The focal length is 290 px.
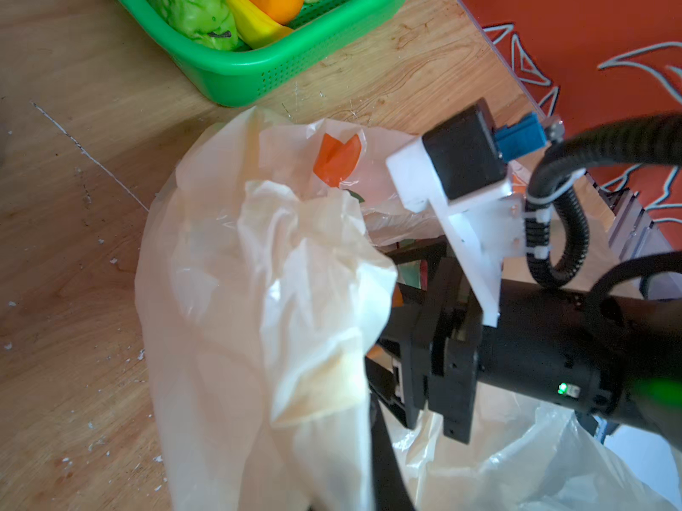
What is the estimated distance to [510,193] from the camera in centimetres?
10.8

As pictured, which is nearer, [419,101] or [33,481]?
[33,481]

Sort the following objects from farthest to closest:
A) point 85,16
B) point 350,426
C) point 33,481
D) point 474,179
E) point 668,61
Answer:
point 668,61
point 85,16
point 33,481
point 474,179
point 350,426

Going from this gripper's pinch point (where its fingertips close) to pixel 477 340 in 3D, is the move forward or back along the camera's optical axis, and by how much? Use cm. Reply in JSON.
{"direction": "forward", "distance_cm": 2.3}

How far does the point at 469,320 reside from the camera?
12.7cm

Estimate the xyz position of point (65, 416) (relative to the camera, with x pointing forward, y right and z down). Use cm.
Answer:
(22.5, -19.7, 10.8)

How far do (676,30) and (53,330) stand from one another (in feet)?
2.54

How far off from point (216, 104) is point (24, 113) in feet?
0.48

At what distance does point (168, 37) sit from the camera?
201mm

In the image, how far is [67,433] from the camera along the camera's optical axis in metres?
0.22

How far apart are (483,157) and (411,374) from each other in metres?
0.09

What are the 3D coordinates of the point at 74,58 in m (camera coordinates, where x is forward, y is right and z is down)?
(0.272, -0.241, -0.168)

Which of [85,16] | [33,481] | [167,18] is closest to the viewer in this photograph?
[33,481]

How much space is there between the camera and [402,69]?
0.39 m

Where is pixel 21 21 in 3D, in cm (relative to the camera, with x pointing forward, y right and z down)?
(26.6, -28.0, -19.3)

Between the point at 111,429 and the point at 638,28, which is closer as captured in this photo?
the point at 111,429

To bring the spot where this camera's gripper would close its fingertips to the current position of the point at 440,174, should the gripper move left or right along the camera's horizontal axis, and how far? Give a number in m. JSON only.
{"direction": "right", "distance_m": 0.035}

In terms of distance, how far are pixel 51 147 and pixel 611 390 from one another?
0.41 metres

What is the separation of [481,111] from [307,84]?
291 millimetres

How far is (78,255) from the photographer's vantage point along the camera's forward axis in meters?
0.24

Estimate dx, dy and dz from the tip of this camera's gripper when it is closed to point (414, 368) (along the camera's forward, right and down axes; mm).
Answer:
(31, 27, -1)

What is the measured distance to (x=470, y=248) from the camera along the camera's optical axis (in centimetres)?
11.9

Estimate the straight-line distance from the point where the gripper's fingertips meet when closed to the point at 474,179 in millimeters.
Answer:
90

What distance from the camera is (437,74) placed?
40.8cm

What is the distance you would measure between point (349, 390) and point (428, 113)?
1.306 ft

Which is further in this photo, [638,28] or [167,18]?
[638,28]

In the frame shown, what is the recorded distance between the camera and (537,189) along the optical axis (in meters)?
0.09
